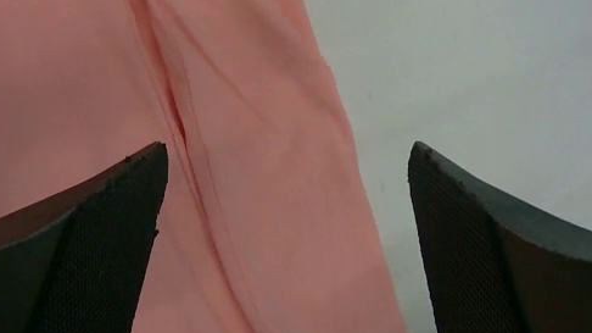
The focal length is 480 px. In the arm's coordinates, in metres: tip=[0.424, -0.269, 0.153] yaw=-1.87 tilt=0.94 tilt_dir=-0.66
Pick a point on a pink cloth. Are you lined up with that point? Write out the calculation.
Pink cloth: pixel (107, 4)
Going straight down, the gripper lands at: (187, 145)
Offset right in the picture ≈ -0.043 m
Offset up in the picture ≈ 0.075 m
Picture right, in the arm's axes = (cos(yaw), sin(yaw)) = (cos(-1.87), sin(-1.87)) = (-0.295, -0.956)
Picture up, in the arm's axes = (-sin(yaw), cos(yaw)) = (0.956, -0.295)
Move = offset right · picture right + offset up · picture up = -0.043 · (-0.295, -0.956) + 0.075 · (0.956, -0.295) = (0.084, 0.019) m
Target = tip + move = (0.424, -0.269) + (0.084, 0.019) = (0.508, -0.250) m
Distance to move = √(0.084² + 0.019²) = 0.086 m
Lined up (within 0.02 m)? 0.086 ≥ 0.02, so no
